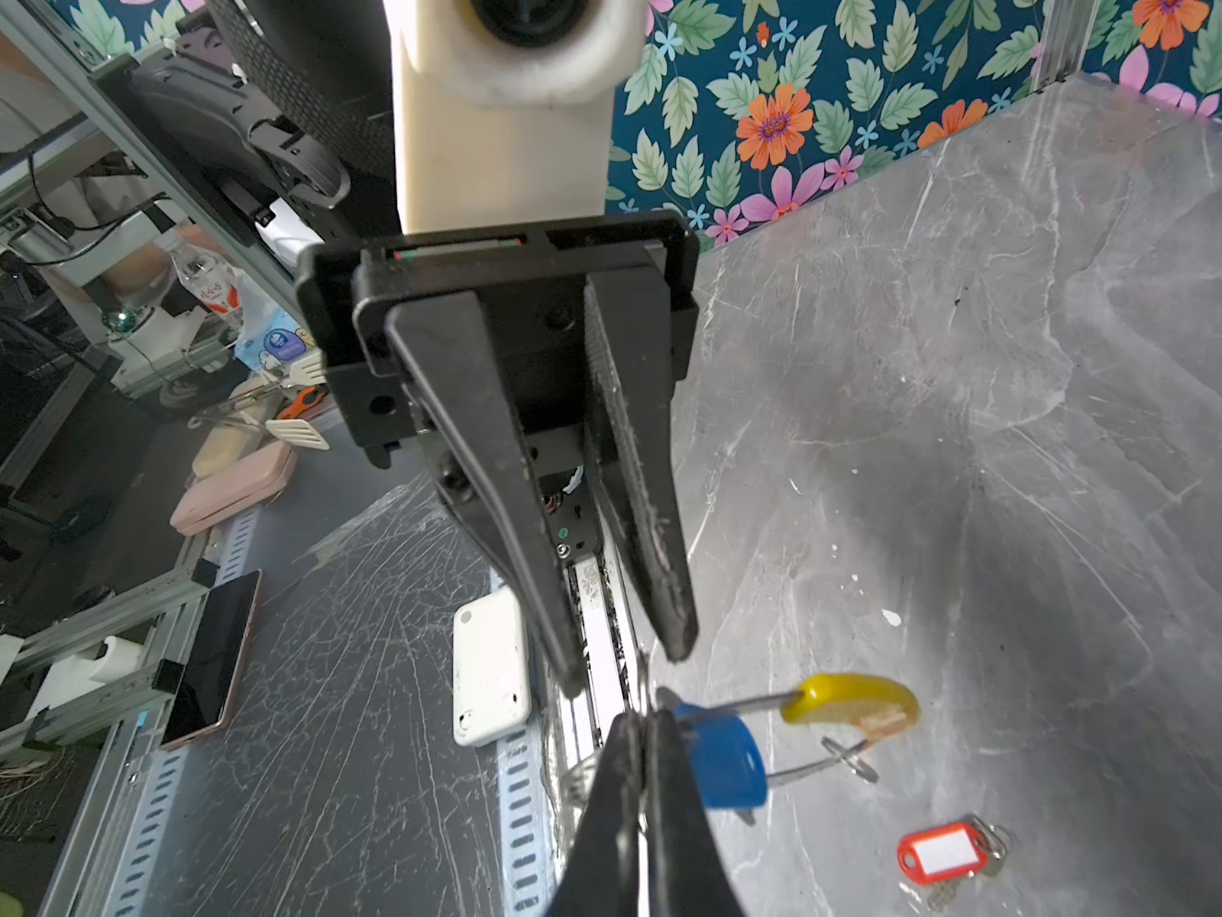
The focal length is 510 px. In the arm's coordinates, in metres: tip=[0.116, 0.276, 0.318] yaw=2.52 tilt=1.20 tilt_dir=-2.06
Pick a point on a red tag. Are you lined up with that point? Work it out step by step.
Red tag: at (940, 853)
Where the gripper would land if lowered vertically: (796, 857)
Error right in the image ≈ 0.081 m
Error up in the image ≈ 0.000 m
Image right, in the arm's axes = (cos(yaw), sin(yaw)) = (cos(2.52), sin(2.52)) = (-0.813, 0.582)
Image up, in the arm's axes = (-sin(yaw), cos(yaw)) = (-0.582, -0.813)
Move = error right × image right + error up × image up = 0.081 × (-0.813, 0.582) + 0.000 × (-0.582, -0.813) = (-0.066, 0.047) m
Goal = tip + move = (0.116, 0.276) + (-0.066, 0.047) = (0.050, 0.323) m
Distance to move = √((-0.066)² + 0.047²) = 0.081 m
Lined up (within 0.02 m)? 0.081 ≥ 0.02, so no
